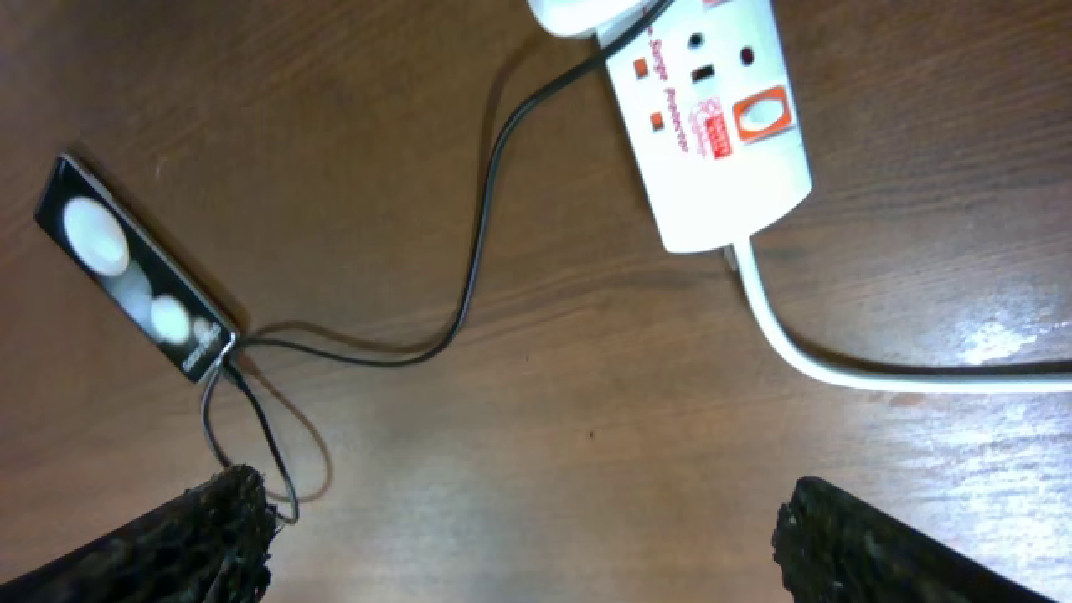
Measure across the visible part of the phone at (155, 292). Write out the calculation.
True size ~ 16.6 cm
Edges: (49, 182), (221, 360)
Apparent size = sqrt((221 - 49)**2 + (360 - 182)**2) = 248 px
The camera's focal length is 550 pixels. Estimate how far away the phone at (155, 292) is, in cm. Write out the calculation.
Depth = focal length * true size / apparent size = 550 * 16.6 / 248 = 36.8 cm
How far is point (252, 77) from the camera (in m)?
0.303
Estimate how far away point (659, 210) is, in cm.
24.1
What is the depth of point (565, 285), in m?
0.296
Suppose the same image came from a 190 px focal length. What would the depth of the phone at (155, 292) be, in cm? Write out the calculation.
Depth = focal length * true size / apparent size = 190 * 16.6 / 248 = 12.7 cm
